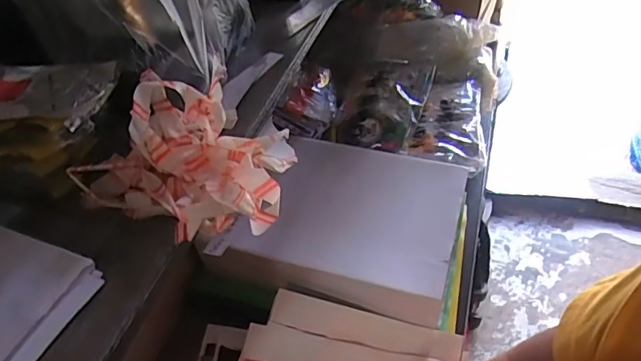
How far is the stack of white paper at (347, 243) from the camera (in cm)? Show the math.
Endpoints: (195, 243), (444, 305)
Actual size ~ 32.0 cm
Size in the image = sqrt((444 - 195)**2 + (305 - 243)**2) = 257 px
Focal length ~ 510 px
Distance = focal length * actual size / size in the image = 510 * 32.0 / 257 = 63.5 cm
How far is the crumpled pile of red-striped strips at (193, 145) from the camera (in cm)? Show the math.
Endpoints: (132, 104), (277, 218)
Actual size ~ 13.8 cm
Size in the image = sqrt((277 - 132)**2 + (218 - 104)**2) = 184 px
Distance = focal length * actual size / size in the image = 510 * 13.8 / 184 = 38.2 cm
